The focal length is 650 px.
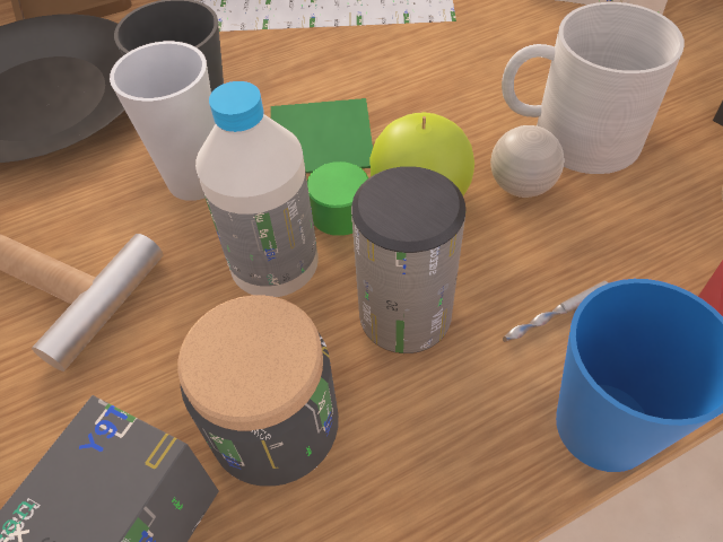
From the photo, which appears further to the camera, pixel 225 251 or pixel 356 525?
pixel 225 251

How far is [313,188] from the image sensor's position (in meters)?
0.502

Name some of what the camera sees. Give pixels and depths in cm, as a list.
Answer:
- ball (526, 160): 49.3 cm
- cup (642, 369): 40.5 cm
- mug (597, 96): 48.9 cm

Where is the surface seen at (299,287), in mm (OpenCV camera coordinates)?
(-46, 12, 489)

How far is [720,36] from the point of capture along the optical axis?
654 mm

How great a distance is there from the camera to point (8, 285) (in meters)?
0.502

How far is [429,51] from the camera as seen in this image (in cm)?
65.8

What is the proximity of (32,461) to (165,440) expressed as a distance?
0.452 ft

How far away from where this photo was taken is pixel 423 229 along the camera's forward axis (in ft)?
1.184

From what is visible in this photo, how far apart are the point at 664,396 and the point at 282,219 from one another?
261 millimetres

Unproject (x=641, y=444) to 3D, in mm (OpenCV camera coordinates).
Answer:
(147, 91, 342)

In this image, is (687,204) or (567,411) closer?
(567,411)

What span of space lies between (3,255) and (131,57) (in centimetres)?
17.7

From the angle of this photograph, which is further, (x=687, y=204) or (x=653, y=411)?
(x=687, y=204)

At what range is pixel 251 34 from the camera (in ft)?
2.253

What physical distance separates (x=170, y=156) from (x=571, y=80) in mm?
312

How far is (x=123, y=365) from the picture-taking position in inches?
17.98

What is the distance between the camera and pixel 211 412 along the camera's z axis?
0.329 metres
